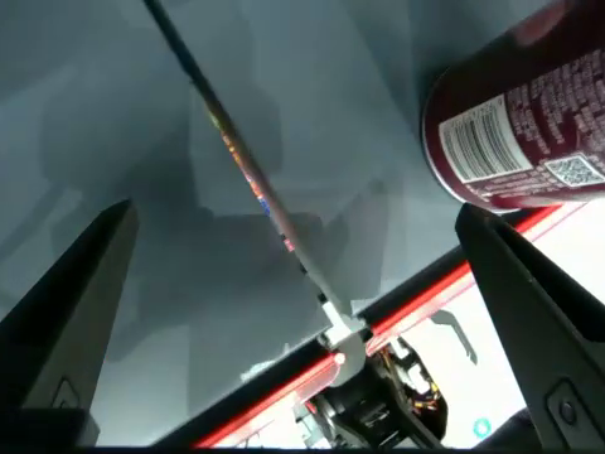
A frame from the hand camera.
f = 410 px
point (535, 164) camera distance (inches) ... 5.3
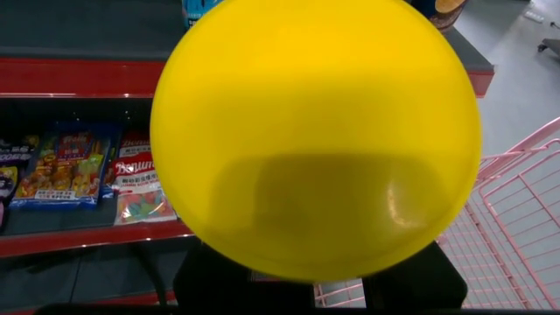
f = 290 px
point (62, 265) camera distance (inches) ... 35.8
